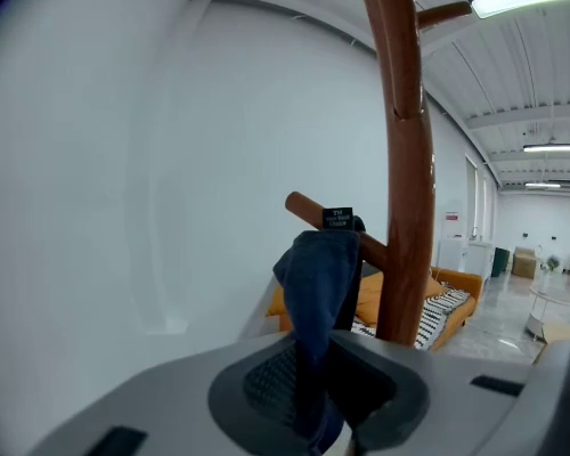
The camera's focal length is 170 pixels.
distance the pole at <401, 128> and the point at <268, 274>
0.958 m.
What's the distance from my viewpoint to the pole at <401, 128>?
0.090 m.
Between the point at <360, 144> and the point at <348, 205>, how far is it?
0.491 m.
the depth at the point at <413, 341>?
0.099 m.
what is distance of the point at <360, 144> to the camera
1.150 m.
